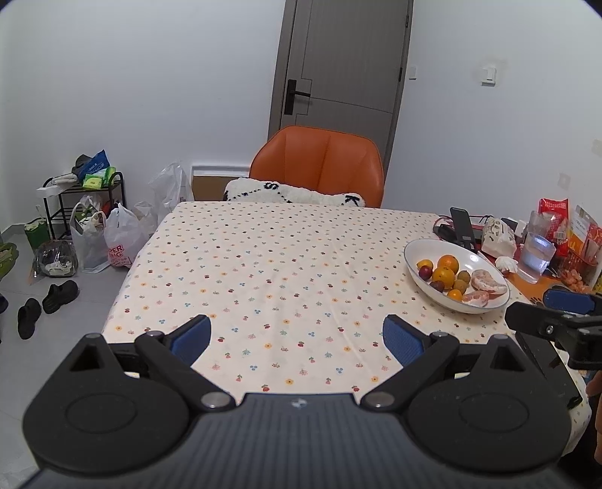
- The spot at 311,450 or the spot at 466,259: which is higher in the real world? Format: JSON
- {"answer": "spot at 311,450"}
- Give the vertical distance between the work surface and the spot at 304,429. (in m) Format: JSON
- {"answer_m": 0.185}
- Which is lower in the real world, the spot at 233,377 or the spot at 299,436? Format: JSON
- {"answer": "spot at 233,377"}
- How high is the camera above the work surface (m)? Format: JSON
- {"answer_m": 0.242}
